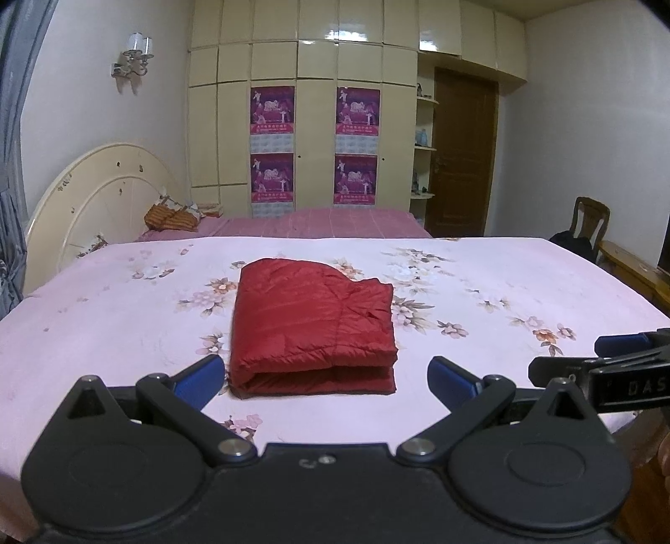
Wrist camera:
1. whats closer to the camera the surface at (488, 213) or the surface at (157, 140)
the surface at (157, 140)
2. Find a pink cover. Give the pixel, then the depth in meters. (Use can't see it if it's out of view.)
(326, 222), 2.20 metres
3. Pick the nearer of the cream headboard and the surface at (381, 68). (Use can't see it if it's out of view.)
the cream headboard
